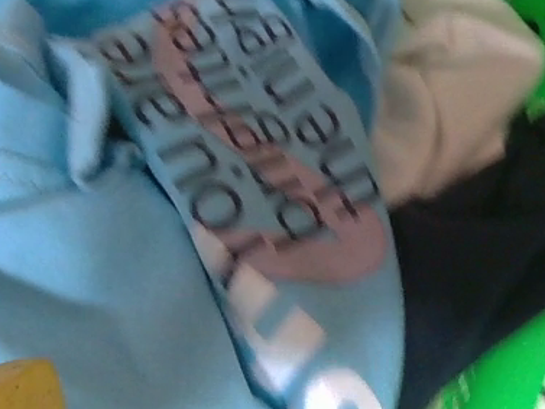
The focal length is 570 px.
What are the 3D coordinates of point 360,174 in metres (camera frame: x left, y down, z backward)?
(-0.026, -0.009, -0.166)

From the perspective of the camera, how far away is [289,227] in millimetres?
156

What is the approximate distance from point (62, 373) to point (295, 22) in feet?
0.422

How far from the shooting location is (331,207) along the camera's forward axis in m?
0.161

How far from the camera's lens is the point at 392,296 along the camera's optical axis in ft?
0.505

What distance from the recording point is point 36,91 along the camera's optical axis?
0.153 meters

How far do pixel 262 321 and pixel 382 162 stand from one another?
0.217ft

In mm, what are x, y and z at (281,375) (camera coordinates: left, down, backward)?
(-3, 44, -149)

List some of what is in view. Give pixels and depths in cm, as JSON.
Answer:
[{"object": "cream-white t-shirt", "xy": [451, 77], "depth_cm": 20.5}, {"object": "light blue t-shirt", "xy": [90, 265], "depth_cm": 14.8}]

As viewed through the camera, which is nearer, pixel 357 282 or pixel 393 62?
pixel 357 282

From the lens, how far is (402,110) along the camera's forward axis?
195 mm

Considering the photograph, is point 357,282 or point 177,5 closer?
point 357,282

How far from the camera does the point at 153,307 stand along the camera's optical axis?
0.493 ft

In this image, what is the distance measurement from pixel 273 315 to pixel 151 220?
1.61 inches

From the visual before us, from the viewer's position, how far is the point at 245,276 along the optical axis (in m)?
0.150

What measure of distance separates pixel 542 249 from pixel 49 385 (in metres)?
0.119

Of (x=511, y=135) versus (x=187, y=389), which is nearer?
(x=187, y=389)

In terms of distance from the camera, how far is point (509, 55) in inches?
8.22
